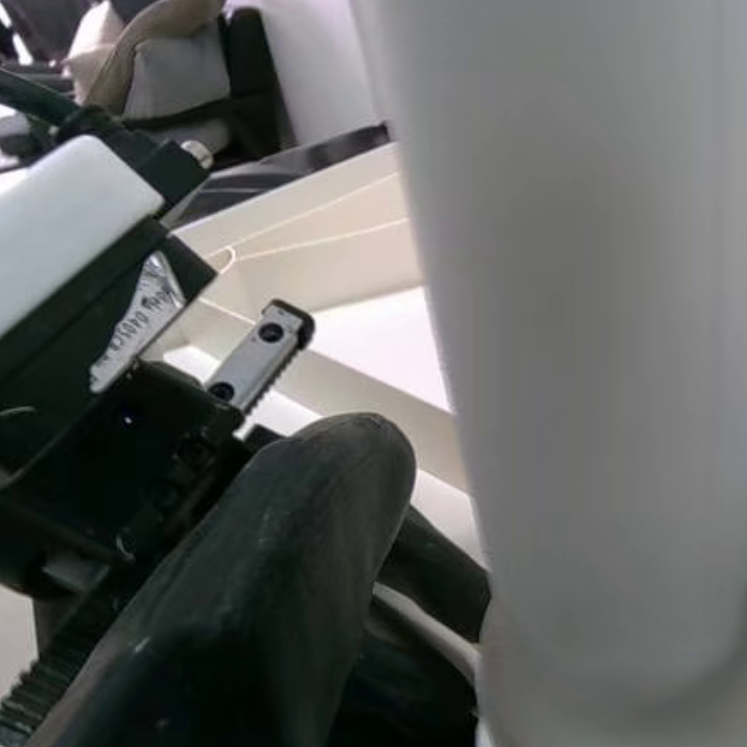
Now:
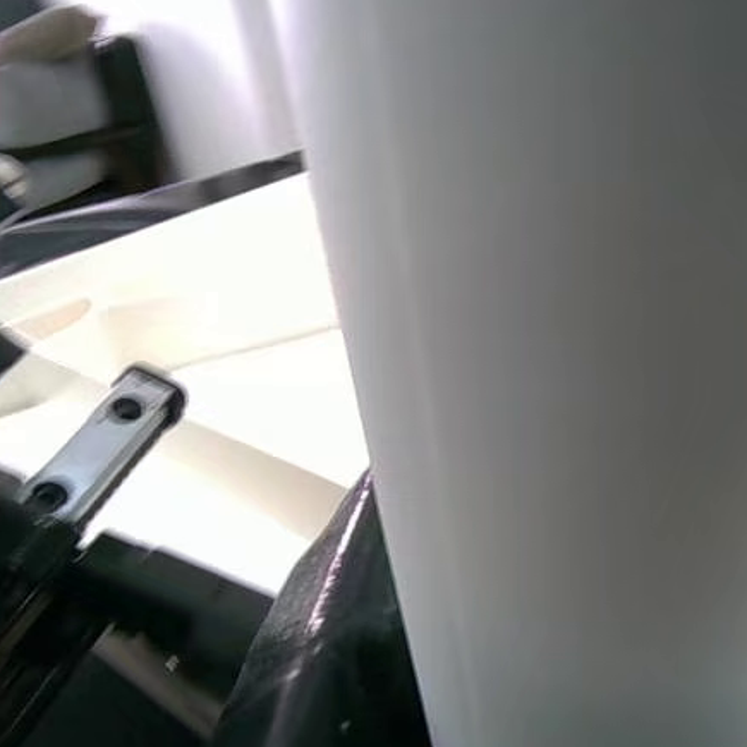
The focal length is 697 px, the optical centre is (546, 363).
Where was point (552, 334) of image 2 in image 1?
[620, 248]
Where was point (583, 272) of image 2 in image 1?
[643, 204]
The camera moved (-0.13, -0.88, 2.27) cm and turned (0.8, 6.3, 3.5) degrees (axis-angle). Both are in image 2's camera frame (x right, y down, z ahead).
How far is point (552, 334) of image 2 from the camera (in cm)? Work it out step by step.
Same point in image 1: (620, 248)
Lens distortion: small
Corrected for the turn = (620, 248) rotated by (-0.8, -6.3, -3.5) degrees = (536, 257)
Disparity in y = 257 - 334 = -77 px
Pixels from centre = 257 - 363 = -106 px
Depth = (focal length * move down - pixels from centre * move ahead) / disparity = (697 * (-0.88) - (-106) * 2.27) / (-77) = (-613.36 - (-240.62)) / (-77) = -372.74 / (-77) = 4.8 cm
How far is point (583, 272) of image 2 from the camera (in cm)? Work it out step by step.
Same point in image 1: (643, 204)
Lens distortion: small
Corrected for the turn = (643, 204) rotated by (-0.8, -6.3, -3.5) degrees = (556, 212)
Disparity in y = 212 - 272 = -60 px
Pixels from centre = 212 - 363 = -151 px
Depth = (focal length * move down - pixels from centre * move ahead) / disparity = (697 * (-0.88) - (-151) * 2.27) / (-60) = (-613.36 - (-342.77)) / (-60) = -270.59 / (-60) = 4.5 cm
